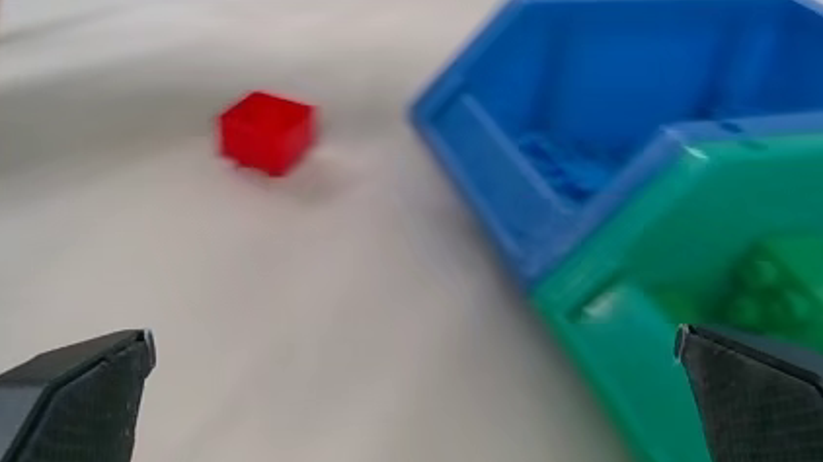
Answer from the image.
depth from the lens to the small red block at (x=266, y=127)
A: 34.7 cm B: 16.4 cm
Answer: A
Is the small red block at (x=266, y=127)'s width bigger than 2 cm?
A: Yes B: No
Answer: A
